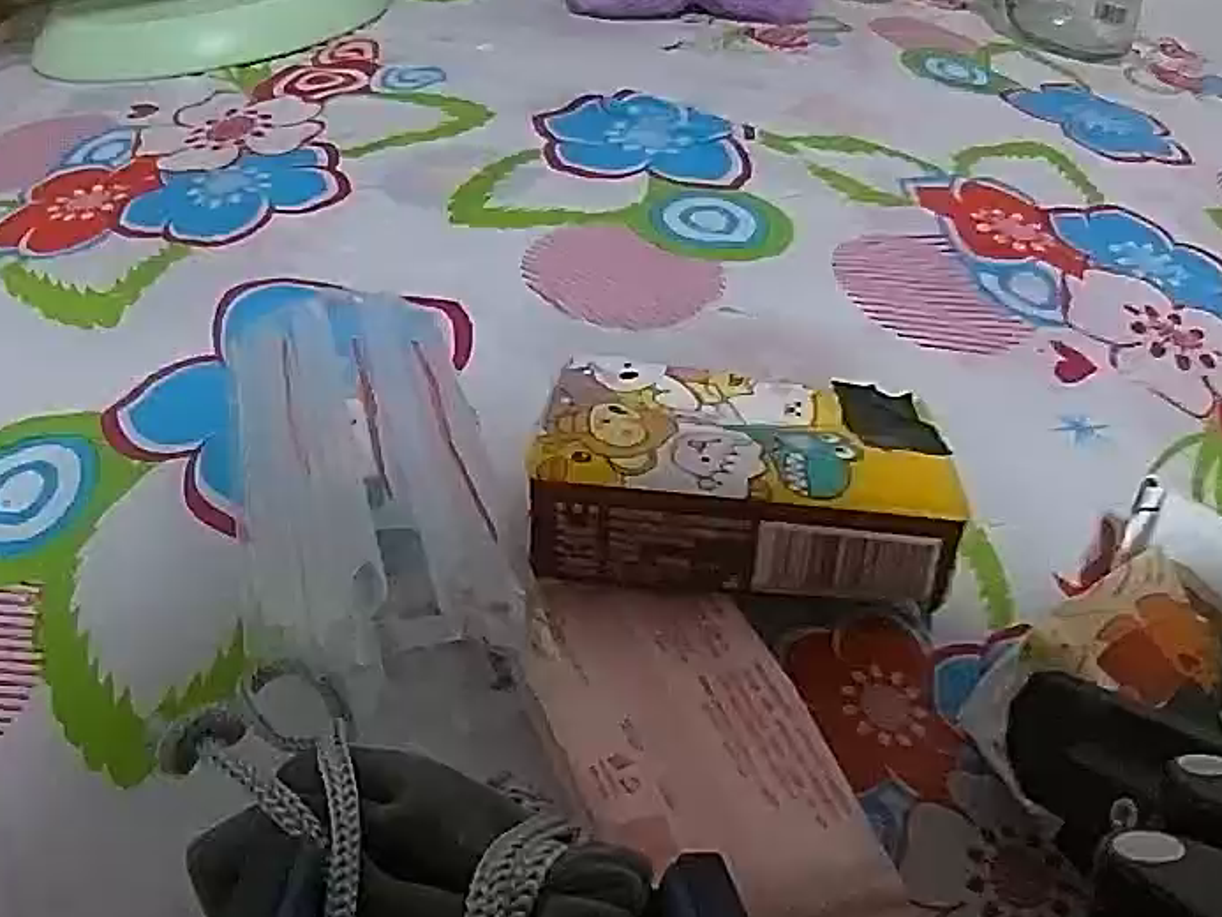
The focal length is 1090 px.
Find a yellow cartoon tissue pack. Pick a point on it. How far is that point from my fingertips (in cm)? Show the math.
Where the fingertips would meet: pixel (479, 875), depth ≈ 13.1 cm
Yellow cartoon tissue pack: pixel (679, 478), depth ≈ 17.2 cm
Ahead = object depth - fingertip depth = 17.2 - 13.1 = 4.1 cm
Right of the fingertips ≈ 3.2 cm
Down from the fingertips ≈ -5.3 cm
Distance = √(ahead² + right² + down²) = √(4.1² + 3.2² + (-5.3)²) = 7.4 cm
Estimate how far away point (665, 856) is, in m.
0.148
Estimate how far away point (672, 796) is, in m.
0.154
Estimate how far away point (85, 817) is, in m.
0.166
